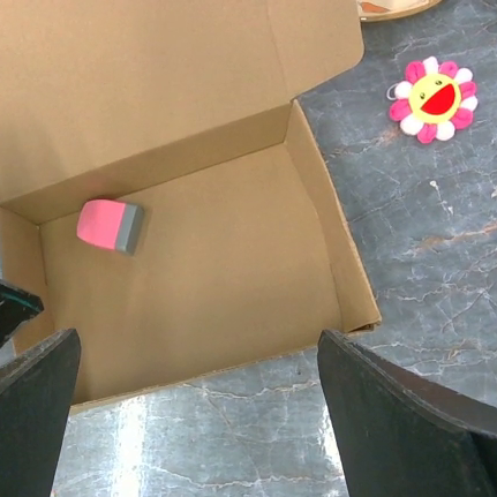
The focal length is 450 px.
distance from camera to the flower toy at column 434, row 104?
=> Approximately 36.2 centimetres.
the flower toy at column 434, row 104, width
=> Approximately 6.3 centimetres.
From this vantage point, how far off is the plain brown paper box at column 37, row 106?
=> Approximately 33.9 centimetres.
